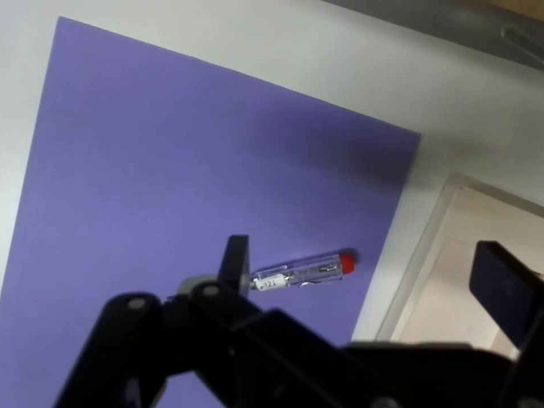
Depth of the light-wood box near (418, 267) from the viewer (cm)?
Answer:
28.8
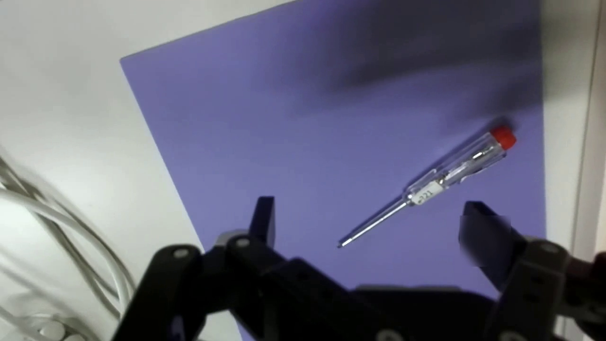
Depth of the red cap near (503, 137) from the viewer (cm)?
Answer:
20.4
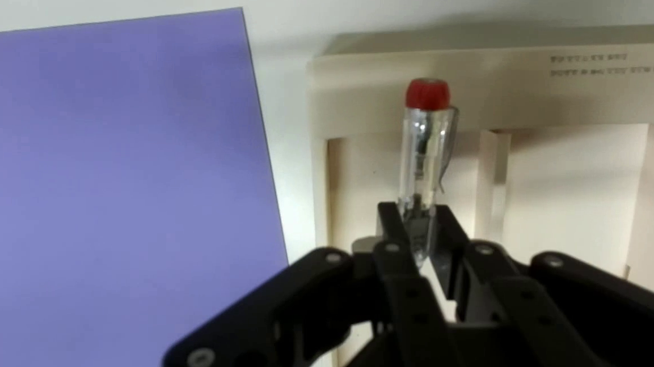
Depth of the surface at (182, 315) from the viewer (cm)?
Answer:
24.4
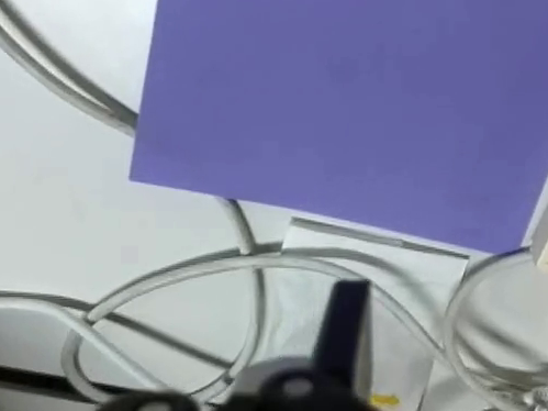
Depth of the surface at (102, 215) from the viewer (cm)?
Answer:
55.5
